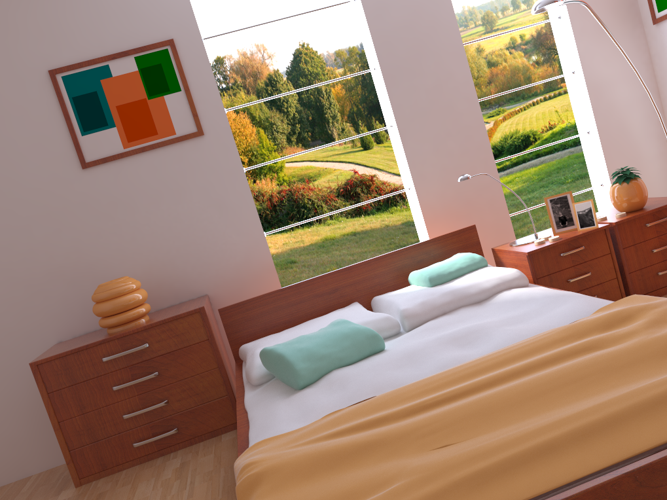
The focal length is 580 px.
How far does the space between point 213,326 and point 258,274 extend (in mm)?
428

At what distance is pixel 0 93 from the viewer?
2908 millimetres

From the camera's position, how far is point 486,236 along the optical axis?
3404mm

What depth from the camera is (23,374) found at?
9.85 feet

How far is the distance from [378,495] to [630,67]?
10.7 ft

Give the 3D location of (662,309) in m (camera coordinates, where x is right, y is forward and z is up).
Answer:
(0.97, 1.72, -0.18)

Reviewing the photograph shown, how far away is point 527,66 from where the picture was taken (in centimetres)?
521

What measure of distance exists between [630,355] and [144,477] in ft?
6.74

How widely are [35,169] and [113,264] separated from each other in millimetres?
615

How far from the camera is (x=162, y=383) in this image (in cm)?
273

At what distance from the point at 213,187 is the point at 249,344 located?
902 millimetres

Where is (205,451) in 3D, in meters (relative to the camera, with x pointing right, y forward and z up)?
(-0.58, 2.65, -0.92)

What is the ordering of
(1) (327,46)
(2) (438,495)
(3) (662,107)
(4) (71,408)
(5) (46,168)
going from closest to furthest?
(2) (438,495) < (4) (71,408) < (5) (46,168) < (3) (662,107) < (1) (327,46)

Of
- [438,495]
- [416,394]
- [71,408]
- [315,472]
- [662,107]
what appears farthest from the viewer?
[662,107]

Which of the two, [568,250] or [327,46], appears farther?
[327,46]

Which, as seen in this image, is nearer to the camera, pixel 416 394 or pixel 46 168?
pixel 416 394

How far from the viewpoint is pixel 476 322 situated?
7.38 ft

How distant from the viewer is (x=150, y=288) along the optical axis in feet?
10.1

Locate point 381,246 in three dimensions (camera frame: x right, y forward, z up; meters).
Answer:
(0.45, 5.44, 0.03)

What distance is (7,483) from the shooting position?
3.02m

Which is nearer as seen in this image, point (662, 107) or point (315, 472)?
point (315, 472)

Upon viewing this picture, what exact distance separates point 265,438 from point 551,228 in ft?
6.61

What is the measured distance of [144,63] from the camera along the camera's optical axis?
301 centimetres
